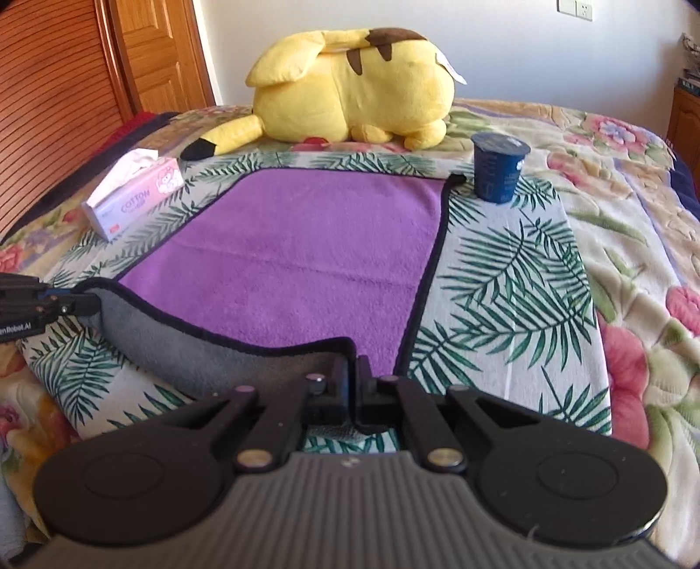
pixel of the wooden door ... 153,53
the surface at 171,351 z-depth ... 18.5 cm
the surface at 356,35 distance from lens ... 43.7 cm
